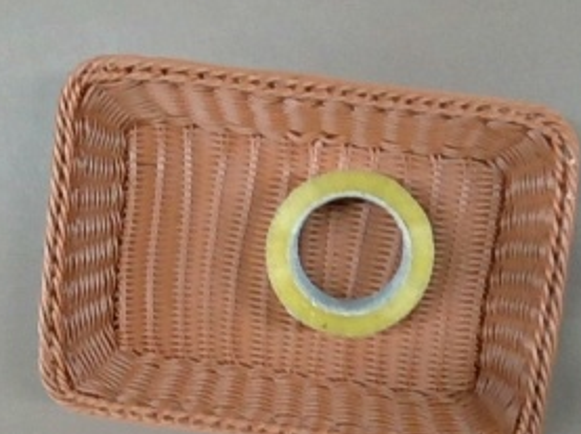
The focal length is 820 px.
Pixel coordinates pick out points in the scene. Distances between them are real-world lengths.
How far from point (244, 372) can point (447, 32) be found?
0.287 meters

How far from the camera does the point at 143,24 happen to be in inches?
23.74

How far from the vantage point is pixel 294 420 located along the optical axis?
55.4 cm

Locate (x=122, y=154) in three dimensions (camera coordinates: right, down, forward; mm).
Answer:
(-123, -45, 600)

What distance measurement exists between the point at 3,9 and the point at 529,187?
402mm

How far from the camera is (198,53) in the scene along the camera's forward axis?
0.602 metres

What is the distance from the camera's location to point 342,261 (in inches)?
23.42

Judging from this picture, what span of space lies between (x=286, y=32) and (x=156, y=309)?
0.735 ft

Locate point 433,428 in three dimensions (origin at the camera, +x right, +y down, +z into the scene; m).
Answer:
(0.100, 0.149, 0.562)

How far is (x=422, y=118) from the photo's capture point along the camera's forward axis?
0.545m

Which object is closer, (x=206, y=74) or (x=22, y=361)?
(x=206, y=74)

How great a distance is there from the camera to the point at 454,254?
1.929 feet

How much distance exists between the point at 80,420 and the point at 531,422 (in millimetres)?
333

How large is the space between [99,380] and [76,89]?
20.2 cm

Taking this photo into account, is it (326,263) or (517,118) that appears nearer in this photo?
(517,118)

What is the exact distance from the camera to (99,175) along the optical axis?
0.578m

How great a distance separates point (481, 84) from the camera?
59.0 cm

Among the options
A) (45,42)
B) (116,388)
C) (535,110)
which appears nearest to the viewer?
(535,110)

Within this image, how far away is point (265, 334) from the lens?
0.601 meters

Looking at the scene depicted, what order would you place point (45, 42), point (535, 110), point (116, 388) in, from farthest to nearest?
point (45, 42) > point (116, 388) > point (535, 110)

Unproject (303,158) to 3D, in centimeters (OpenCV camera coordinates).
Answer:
(0.9, -4.2, 59.4)

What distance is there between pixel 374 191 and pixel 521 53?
0.508 feet

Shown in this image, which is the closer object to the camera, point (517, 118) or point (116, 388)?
point (517, 118)
